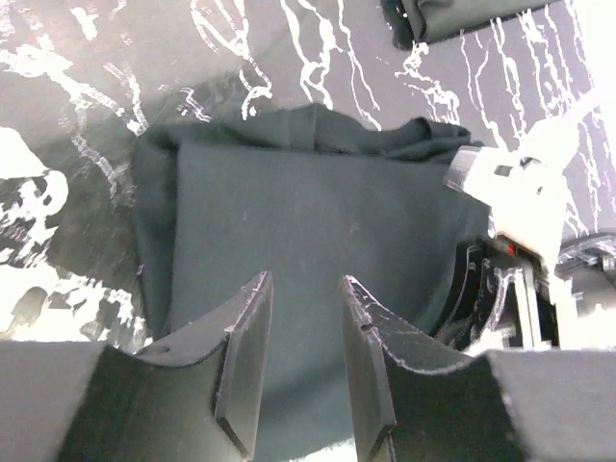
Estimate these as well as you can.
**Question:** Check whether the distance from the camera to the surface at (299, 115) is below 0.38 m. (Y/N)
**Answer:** Y

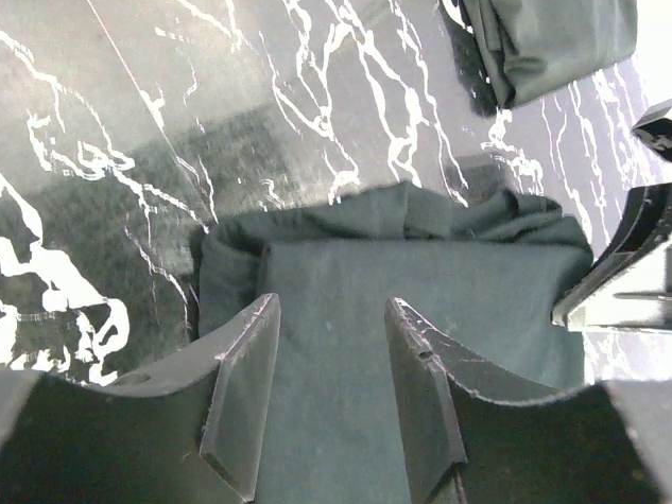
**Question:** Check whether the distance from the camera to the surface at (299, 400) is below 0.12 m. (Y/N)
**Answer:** N

